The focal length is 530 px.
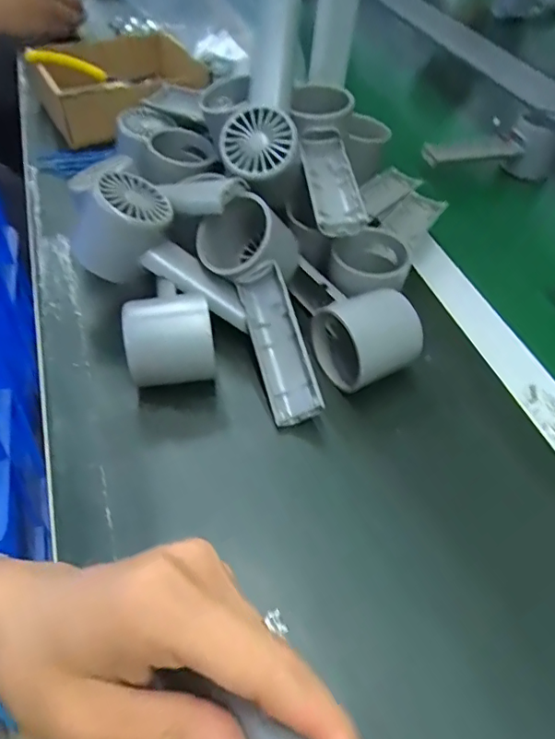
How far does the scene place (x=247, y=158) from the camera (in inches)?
14.06

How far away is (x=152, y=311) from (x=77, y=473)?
4.17 inches

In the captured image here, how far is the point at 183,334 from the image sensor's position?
1.077ft

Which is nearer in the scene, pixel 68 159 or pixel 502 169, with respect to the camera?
pixel 68 159

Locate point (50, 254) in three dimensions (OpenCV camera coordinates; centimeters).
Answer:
(-18.4, -9.3, 42.8)

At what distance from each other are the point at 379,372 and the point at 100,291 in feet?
0.73

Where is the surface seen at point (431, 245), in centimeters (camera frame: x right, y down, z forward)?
(12.5, -10.0, 42.8)

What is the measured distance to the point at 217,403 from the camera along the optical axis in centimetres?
34.4

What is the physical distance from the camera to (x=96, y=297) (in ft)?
1.32

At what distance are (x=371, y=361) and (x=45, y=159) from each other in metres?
0.37

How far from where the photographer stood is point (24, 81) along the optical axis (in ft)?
1.90

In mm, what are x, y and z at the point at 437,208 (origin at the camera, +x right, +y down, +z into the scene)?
(135, -135, 446)

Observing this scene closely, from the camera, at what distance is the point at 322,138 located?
404 millimetres

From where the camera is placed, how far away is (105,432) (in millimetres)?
338

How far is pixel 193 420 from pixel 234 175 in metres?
0.16

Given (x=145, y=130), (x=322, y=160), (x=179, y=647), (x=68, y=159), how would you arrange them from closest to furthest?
(x=179, y=647), (x=322, y=160), (x=145, y=130), (x=68, y=159)

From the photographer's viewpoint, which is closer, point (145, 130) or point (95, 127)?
point (145, 130)

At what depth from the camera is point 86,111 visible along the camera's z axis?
518mm

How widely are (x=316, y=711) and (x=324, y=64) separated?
22.26 inches

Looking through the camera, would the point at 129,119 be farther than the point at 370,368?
Yes

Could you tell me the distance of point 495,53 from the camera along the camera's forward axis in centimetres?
86.7

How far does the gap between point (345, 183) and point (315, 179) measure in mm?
21

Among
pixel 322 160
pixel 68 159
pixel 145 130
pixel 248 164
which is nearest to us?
pixel 248 164
